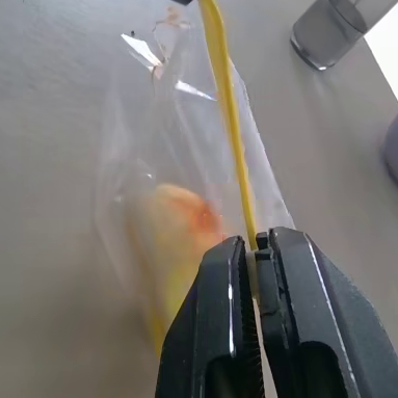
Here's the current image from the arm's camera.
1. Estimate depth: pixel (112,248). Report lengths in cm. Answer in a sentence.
The distance between the lens and pixel (112,248) is 21.2 centimetres.
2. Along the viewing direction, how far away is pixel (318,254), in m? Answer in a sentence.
From the lens, pixel (318,254) is about 0.077 metres away.
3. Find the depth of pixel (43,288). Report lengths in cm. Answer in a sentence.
Pixel (43,288) has a depth from the camera of 19.5 centimetres.
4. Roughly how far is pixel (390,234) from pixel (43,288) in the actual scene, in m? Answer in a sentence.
The distance separating pixel (390,234) and pixel (43,288) is roughly 0.367 metres.
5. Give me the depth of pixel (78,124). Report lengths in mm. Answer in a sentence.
Pixel (78,124) sits 254 millimetres from the camera.
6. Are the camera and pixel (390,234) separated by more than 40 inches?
No
